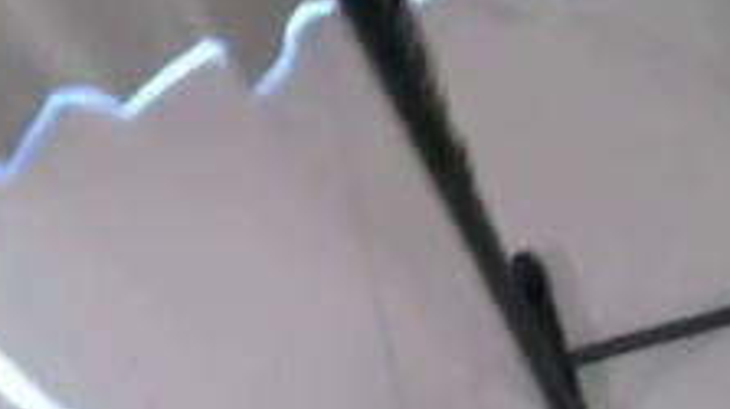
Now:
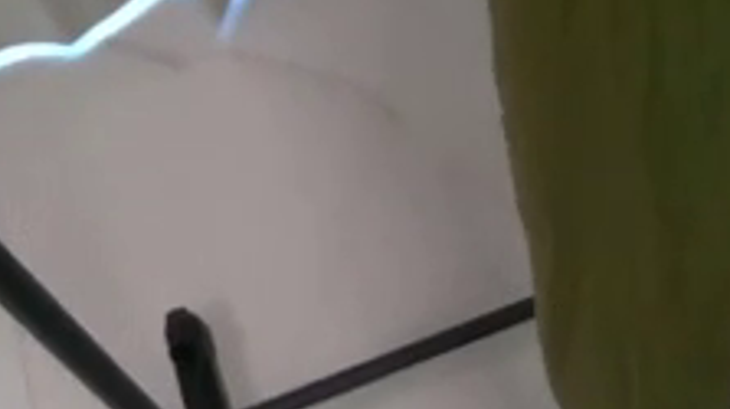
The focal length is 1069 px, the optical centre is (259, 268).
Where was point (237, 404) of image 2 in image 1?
[575, 341]
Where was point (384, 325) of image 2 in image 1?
[716, 281]
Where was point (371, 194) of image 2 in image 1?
[706, 157]
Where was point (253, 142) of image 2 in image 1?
[590, 97]
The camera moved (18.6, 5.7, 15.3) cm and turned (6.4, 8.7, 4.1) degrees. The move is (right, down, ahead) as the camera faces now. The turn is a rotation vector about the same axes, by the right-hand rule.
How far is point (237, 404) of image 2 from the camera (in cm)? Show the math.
Same point in image 1: (575, 341)
Lens distortion: small
Corrected for the turn = (575, 341) rotated by (-6.4, -8.7, -4.1) degrees = (416, 441)
Shift in x = 416 - 237 = 179 px
Pixels from centre = 416 - 259 = 157 px
Depth = (focal length × move right - pixels from centre × move ahead) / shift = (1069 × 18.6 - 157 × 15.3) / 179 = (19883.4 - 2402.1) / 179 = 17481.3 / 179 = 97.7 cm
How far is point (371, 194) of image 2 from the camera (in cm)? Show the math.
Same point in image 1: (706, 157)
Lens distortion: small
Corrected for the turn = (706, 157) rotated by (-6.4, -8.7, -4.1) degrees = (519, 255)
Shift in x = 519 - 371 = 148 px
Pixels from centre = 519 - 259 = 260 px
Depth = (focal length × move right - pixels from centre × move ahead) / shift = (1069 × 18.6 - 260 × 15.3) / 148 = (19883.4 - 3978) / 148 = 15905.4 / 148 = 107.5 cm
